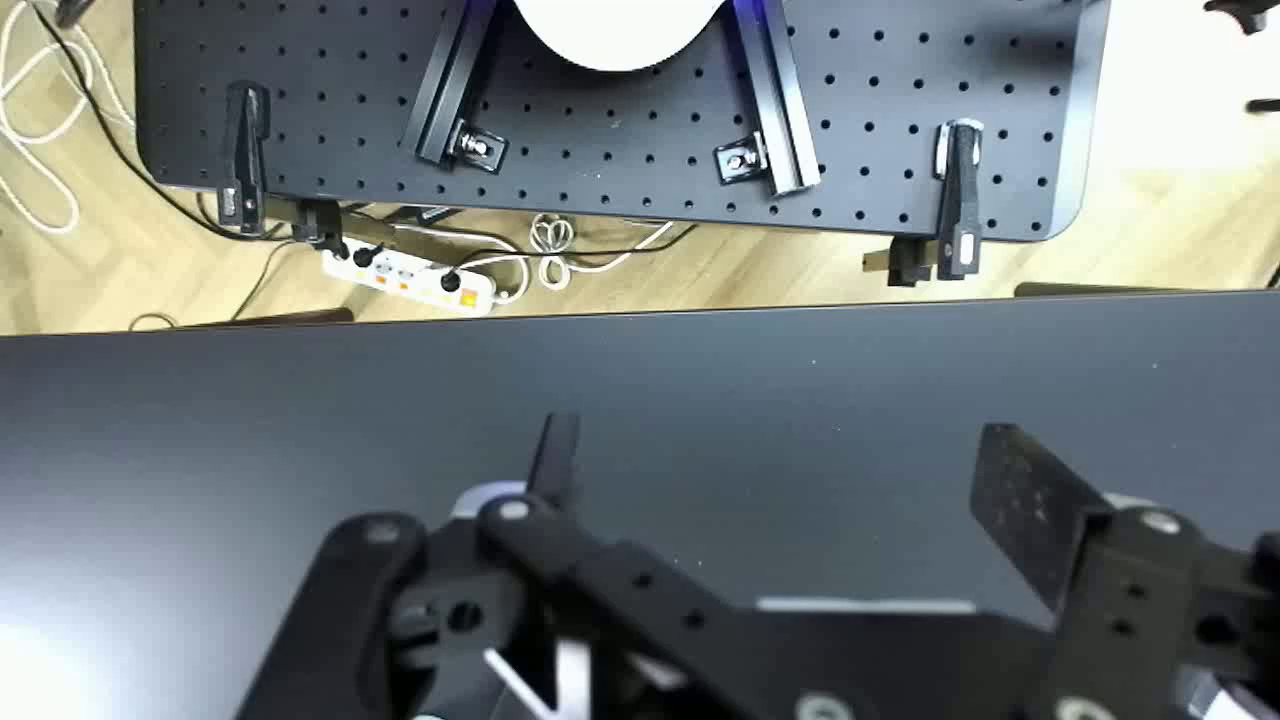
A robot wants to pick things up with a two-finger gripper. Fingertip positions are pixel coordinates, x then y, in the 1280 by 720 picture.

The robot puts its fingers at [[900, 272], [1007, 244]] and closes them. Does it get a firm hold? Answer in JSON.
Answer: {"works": true}

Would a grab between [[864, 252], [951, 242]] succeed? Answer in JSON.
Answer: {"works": false, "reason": "finger_hits_object"}

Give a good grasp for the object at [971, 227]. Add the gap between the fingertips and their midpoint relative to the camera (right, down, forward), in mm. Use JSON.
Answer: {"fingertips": [[925, 200], [984, 200]], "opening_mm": 40, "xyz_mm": [215, -113, 506]}

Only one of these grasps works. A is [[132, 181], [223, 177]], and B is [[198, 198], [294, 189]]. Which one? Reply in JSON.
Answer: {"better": "B", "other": "misses"}

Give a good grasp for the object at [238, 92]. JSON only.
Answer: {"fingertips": [[217, 160], [275, 158]]}

